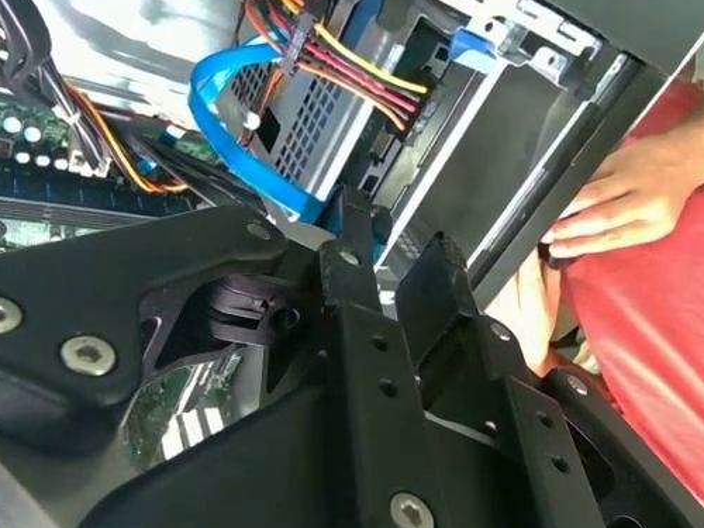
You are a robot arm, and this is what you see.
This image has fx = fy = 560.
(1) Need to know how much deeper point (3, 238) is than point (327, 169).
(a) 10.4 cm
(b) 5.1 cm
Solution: a
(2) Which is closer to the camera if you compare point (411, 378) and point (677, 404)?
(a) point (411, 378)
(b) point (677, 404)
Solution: a
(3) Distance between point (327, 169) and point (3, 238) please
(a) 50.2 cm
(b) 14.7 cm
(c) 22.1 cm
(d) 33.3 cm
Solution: c
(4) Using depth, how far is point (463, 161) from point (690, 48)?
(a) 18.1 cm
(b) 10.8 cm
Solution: b
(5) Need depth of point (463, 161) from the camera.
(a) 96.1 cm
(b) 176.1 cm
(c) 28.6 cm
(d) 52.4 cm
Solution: c
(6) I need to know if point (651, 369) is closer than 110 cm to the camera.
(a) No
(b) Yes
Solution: b
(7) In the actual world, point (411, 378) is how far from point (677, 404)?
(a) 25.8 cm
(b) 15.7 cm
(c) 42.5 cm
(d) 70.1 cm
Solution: d
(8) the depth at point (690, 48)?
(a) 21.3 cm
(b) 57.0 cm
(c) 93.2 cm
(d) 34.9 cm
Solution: a
